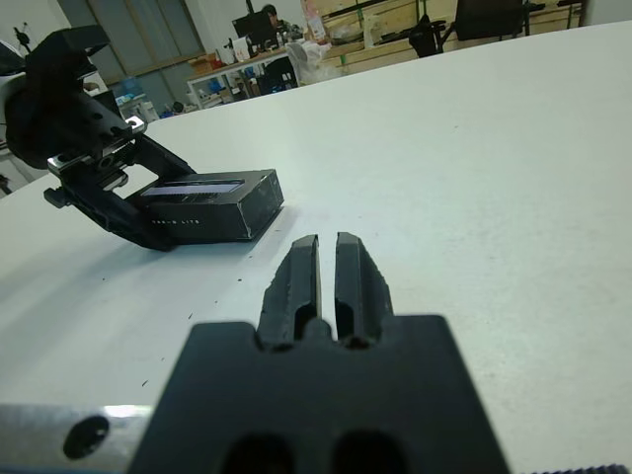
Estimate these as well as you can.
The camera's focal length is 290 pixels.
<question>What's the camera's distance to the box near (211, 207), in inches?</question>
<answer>7.3 in</answer>
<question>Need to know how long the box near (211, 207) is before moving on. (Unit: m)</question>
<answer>0.097 m</answer>
